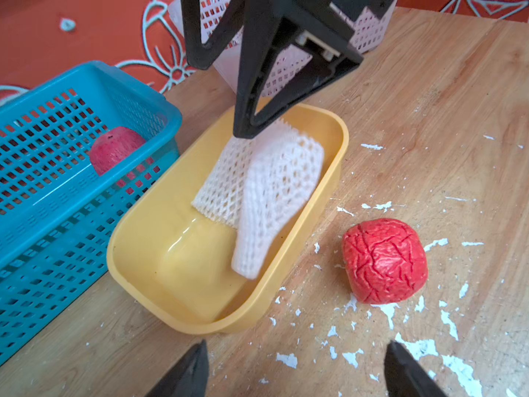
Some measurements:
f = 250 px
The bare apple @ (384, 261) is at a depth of 179 mm.
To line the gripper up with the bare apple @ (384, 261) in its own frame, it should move 64 mm to the right and 21 mm down.
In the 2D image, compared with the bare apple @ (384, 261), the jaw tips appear lower.
